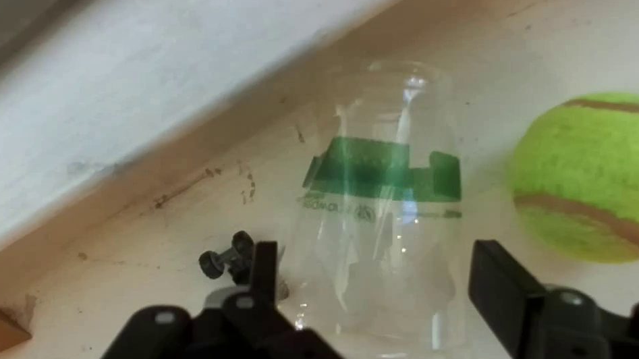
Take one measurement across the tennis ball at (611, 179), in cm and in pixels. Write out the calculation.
Real size ≈ 5.7 cm
Endpoints: (611, 92), (611, 262)
Size in pixels = 262 − 92 = 170 px
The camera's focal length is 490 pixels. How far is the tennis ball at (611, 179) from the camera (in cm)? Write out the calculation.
Depth = focal length × real size ÷ size in pixels = 490 × 5.7 ÷ 170 = 16.4 cm
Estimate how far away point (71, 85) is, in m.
0.160
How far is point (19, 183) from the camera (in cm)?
16.8
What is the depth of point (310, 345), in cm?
9.7
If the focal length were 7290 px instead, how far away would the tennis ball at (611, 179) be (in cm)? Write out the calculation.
Depth = focal length × real size ÷ size in pixels = 7290 × 5.7 ÷ 170 = 244.4 cm
